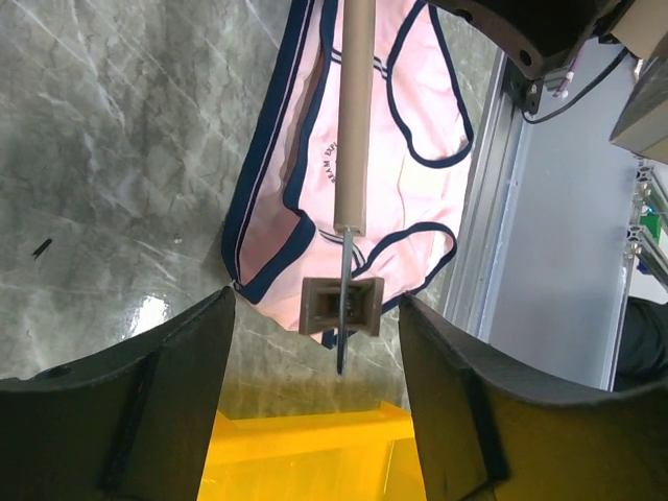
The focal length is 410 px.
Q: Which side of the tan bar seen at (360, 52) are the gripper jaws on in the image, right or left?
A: left
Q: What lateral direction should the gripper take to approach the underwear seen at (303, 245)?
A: left
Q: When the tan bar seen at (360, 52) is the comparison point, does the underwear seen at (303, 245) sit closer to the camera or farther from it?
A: farther
